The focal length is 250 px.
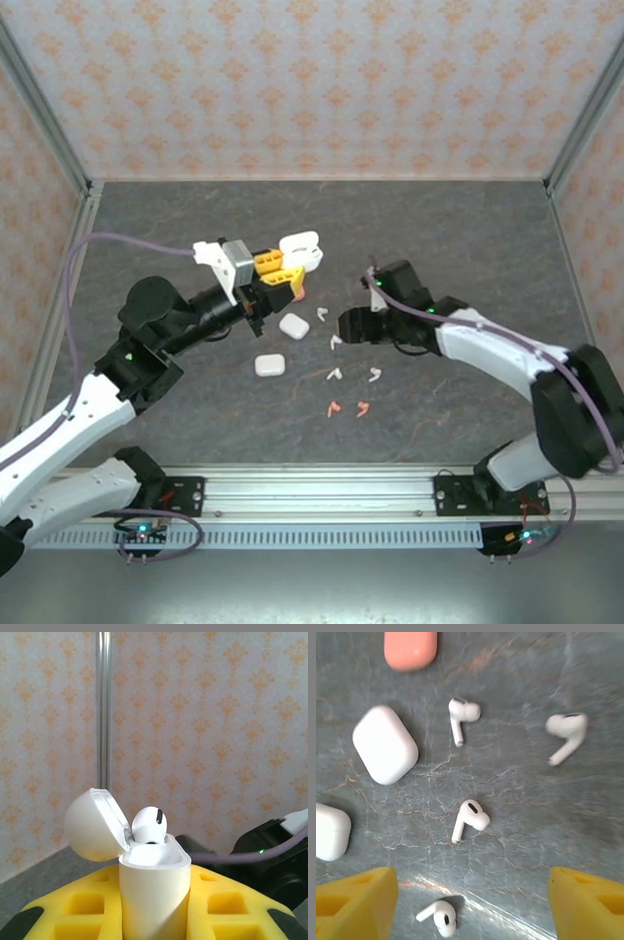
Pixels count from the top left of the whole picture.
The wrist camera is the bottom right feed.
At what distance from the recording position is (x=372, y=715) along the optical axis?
0.636ft

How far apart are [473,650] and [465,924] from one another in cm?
19.7

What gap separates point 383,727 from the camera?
189mm

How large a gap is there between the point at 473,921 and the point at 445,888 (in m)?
0.030

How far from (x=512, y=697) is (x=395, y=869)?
15.7 centimetres

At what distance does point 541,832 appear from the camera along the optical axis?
15.7cm

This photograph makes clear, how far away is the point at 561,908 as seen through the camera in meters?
0.081

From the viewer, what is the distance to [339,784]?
230 mm

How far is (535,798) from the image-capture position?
0.160 m

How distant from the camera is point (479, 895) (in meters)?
0.171

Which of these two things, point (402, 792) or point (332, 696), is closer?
point (402, 792)

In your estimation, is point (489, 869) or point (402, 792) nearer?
point (489, 869)

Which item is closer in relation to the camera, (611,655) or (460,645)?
(611,655)

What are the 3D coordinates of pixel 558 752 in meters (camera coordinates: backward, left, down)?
(-0.151, -0.053, -0.020)

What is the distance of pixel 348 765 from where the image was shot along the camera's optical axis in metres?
0.227

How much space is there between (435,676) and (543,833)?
143 millimetres

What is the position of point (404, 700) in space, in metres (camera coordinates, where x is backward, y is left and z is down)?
(-0.207, 0.054, -0.071)
